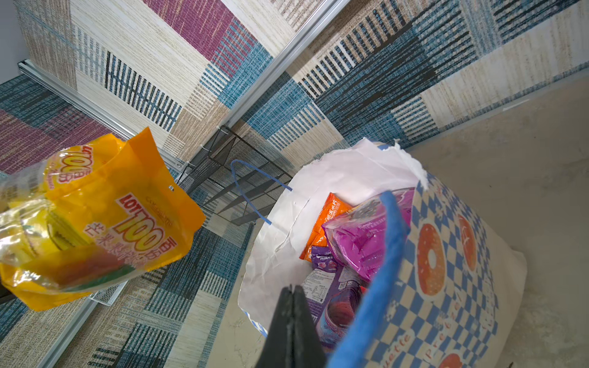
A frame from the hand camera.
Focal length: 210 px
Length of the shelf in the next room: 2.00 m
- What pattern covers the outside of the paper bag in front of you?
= Blue and white checks with orange circles
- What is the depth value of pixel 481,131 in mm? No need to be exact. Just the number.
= 441
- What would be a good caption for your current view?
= A robot gripper reaches towards an open paper bag of snacks, with a yellow packet close by.
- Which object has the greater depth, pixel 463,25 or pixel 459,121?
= pixel 459,121
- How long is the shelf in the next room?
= The shelf in the next room is 2.00 m long.
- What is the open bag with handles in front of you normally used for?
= Carrying shopping or other goods
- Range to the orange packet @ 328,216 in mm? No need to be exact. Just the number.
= 343
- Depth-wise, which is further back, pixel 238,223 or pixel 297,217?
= pixel 238,223
